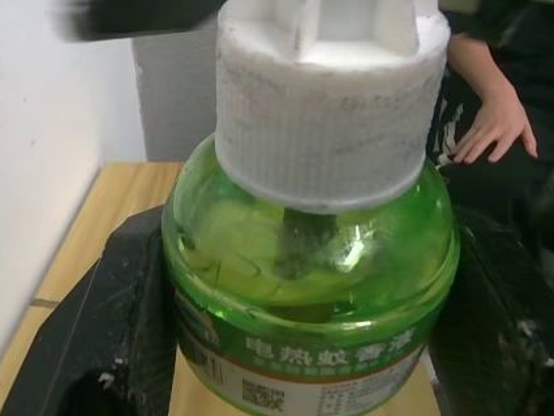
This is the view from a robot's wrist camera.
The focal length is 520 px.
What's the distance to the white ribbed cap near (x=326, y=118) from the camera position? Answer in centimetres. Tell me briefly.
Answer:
That's 5.3 cm.
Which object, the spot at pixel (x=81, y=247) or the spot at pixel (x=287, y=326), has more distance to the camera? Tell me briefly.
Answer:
It's the spot at pixel (x=81, y=247).
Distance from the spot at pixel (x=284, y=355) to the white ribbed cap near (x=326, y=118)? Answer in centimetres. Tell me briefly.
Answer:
Approximately 3.0 cm.
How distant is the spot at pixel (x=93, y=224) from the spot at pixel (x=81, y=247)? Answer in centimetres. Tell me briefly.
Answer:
It comes to 3.3 cm.
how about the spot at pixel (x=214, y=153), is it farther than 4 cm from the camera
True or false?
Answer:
true
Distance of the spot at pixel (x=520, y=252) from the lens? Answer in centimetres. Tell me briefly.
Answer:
About 7.2 cm.
